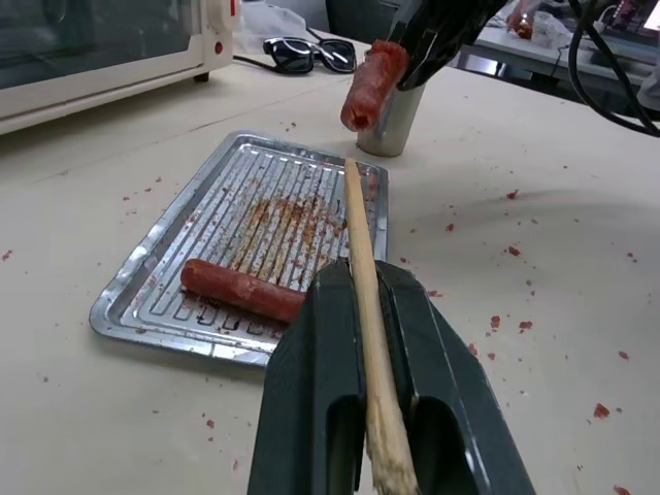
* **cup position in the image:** 396,124
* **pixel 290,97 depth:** 20.3 in
